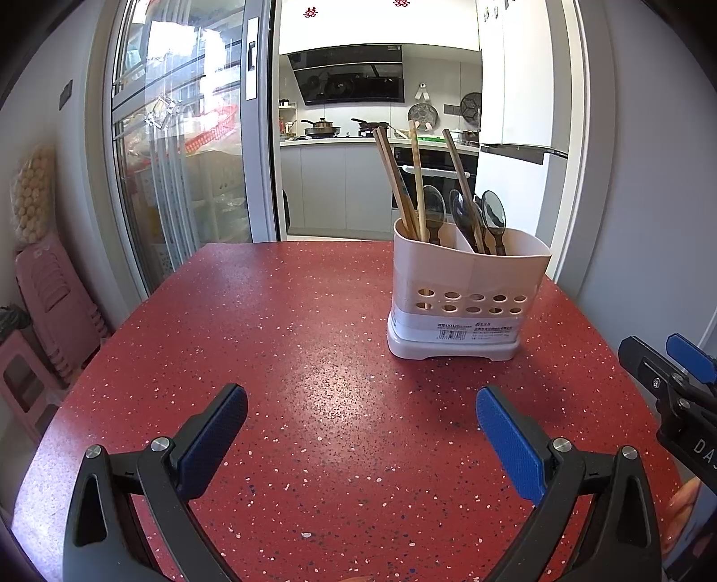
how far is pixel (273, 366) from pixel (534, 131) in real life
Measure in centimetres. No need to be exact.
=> 78 cm
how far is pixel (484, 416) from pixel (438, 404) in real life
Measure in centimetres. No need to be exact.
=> 15 cm
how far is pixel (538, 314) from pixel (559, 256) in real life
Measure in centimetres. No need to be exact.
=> 19 cm
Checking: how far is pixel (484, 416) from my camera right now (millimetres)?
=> 97 mm
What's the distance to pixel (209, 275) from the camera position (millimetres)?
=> 457 mm
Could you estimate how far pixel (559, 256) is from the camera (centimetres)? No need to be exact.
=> 44 cm
